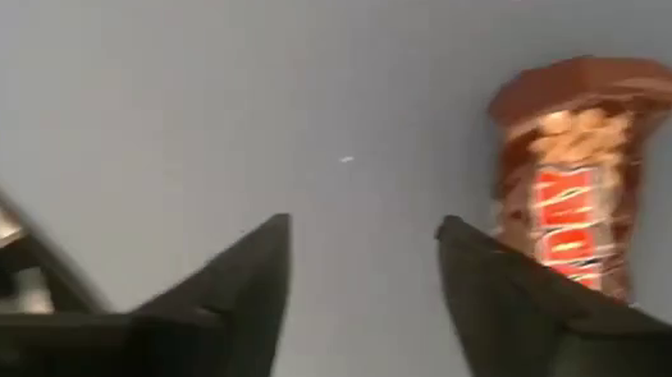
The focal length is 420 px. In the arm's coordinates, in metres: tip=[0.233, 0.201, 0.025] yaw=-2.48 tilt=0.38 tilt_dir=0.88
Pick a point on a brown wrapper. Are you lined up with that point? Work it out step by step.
Brown wrapper: pixel (580, 109)
Going straight down, the gripper lands at: (396, 174)
Error right in the image ~ 0.045 m
Error up in the image ~ 0.032 m
Image right, in the arm's axes = (cos(yaw), sin(yaw)) = (cos(-2.48), sin(-2.48)) = (-0.789, -0.614)
Image up, in the arm's axes = (-sin(yaw), cos(yaw)) = (0.614, -0.789)
Move = error right * image right + error up * image up = 0.045 * (-0.789, -0.614) + 0.032 * (0.614, -0.789) = (-0.016, -0.053) m
New position = tip + move = (0.233, 0.201) + (-0.016, -0.053) = (0.217, 0.148) m
Length of the move = sqrt((-0.016)**2 + (-0.053)**2) = 0.055 m
Lined up (within 0.02 m)? 0.055 >= 0.02, so no
